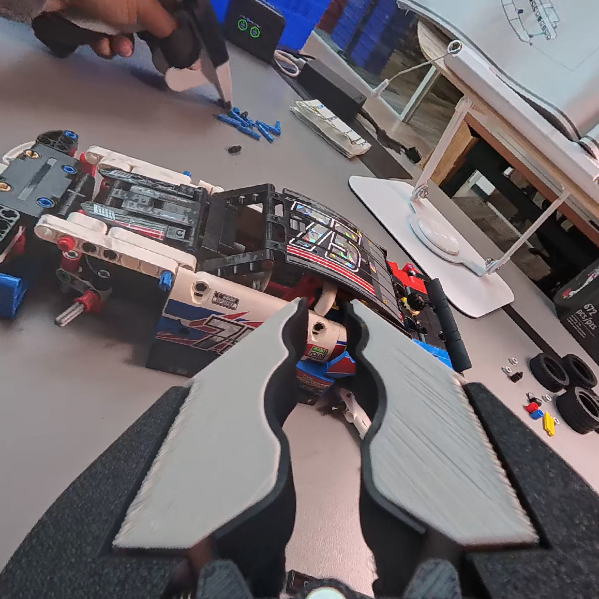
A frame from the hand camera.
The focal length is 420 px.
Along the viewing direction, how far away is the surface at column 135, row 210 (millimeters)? 214 millimeters
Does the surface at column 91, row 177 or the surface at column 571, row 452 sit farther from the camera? the surface at column 571, row 452
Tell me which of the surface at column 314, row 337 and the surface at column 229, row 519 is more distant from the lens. the surface at column 314, row 337
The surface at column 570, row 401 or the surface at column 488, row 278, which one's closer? the surface at column 570, row 401
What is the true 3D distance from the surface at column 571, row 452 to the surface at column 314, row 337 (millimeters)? 294 millimeters
